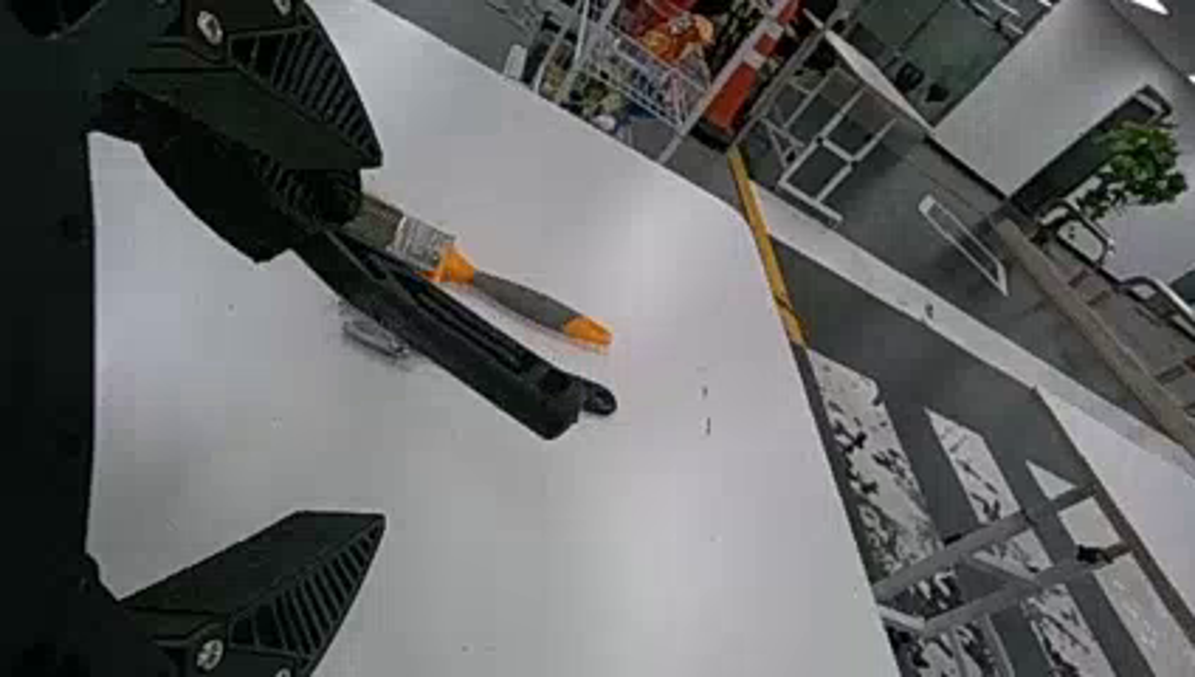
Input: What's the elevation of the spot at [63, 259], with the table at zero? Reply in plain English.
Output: Its height is 8.2 in.
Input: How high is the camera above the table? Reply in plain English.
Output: It's 11.4 in up.
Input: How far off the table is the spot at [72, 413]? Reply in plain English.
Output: It's 7.7 in up.
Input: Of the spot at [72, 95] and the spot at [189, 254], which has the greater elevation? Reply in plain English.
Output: It's the spot at [72, 95].
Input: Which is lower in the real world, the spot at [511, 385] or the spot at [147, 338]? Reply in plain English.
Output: It's the spot at [147, 338].
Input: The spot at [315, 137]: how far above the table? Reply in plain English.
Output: It's 7.3 in up.
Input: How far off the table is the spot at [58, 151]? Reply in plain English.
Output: Its height is 8.6 in.
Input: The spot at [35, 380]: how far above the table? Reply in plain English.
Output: It's 7.9 in up.
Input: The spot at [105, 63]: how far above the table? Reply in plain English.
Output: Its height is 8.8 in.
